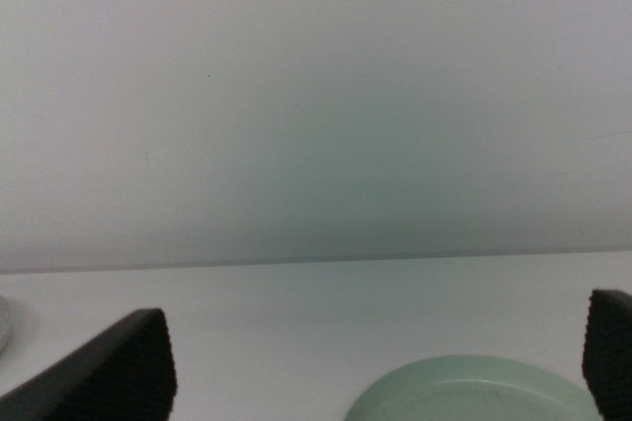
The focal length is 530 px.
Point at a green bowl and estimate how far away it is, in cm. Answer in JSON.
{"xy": [479, 392], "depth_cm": 41.3}
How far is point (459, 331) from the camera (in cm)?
48.5
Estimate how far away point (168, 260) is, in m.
0.687
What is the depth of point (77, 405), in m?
0.085
